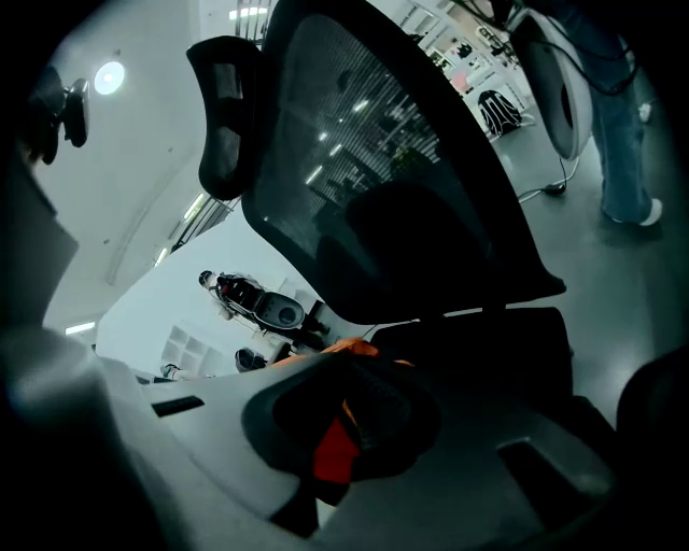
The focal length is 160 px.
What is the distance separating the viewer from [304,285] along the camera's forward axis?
2.370 metres

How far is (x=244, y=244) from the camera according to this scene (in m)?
2.247

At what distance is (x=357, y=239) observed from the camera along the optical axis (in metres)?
0.248

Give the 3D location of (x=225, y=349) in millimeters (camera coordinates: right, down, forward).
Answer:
(-1724, 1106, 1902)

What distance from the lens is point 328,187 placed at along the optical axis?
22.0 cm

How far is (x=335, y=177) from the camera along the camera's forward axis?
0.203 metres

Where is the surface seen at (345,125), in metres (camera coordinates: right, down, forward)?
(0.000, -0.171, 0.150)

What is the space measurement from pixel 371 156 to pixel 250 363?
204.5 cm

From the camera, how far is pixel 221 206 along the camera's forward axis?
341.0 centimetres

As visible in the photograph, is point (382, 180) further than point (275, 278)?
No

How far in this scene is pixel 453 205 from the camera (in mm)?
143

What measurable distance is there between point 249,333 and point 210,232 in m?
1.694

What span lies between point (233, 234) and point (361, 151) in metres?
2.776

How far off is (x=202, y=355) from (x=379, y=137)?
299.0cm

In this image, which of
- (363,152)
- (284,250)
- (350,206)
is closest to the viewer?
(363,152)

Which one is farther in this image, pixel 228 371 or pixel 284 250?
pixel 228 371

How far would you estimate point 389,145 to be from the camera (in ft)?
0.470
